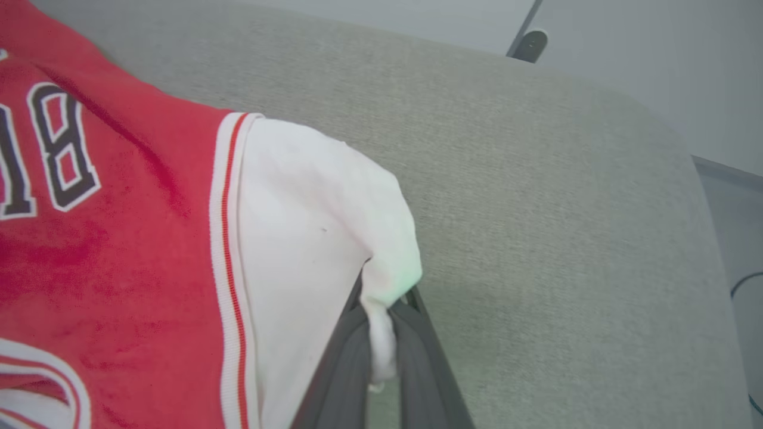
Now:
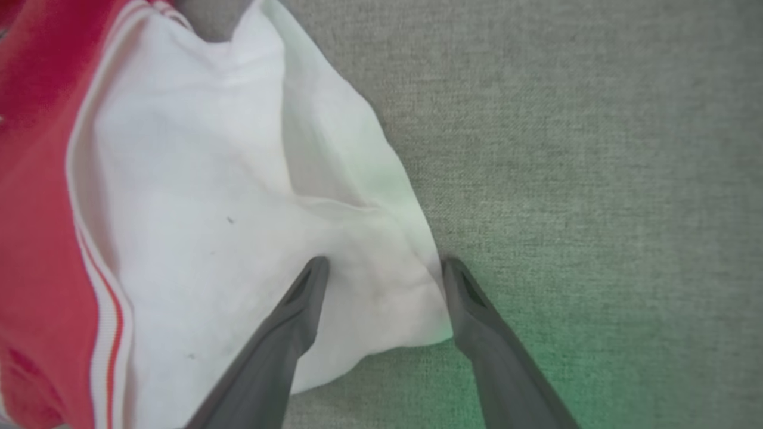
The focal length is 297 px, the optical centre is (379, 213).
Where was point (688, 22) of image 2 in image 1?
[498, 336]
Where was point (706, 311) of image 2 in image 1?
out of view
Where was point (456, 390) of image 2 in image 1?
out of view
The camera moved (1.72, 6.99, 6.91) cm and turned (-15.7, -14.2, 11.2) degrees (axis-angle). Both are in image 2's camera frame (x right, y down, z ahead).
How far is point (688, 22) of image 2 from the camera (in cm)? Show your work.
Match in image 1: (498, 336)
Lens distortion: too large to triangulate
Depth by eye ≈ 9.0 cm
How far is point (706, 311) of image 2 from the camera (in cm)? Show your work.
Match in image 1: out of view, so can't triangulate
Depth by eye ≈ 8.6 cm
